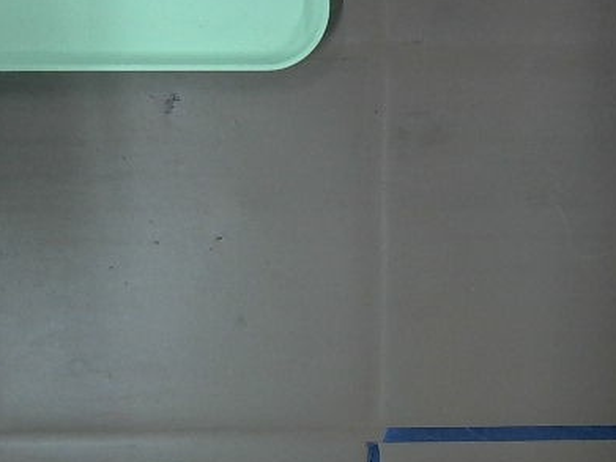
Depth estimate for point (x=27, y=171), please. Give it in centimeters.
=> Approximately 42.0 centimeters.
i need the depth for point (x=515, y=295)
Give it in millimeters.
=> 428 millimeters from the camera.
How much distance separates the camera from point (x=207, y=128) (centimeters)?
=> 41.2 centimeters or so.
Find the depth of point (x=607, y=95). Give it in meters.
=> The camera is 0.399 meters from point (x=607, y=95).
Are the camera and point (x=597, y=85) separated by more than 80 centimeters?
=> no
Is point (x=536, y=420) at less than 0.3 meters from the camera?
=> no
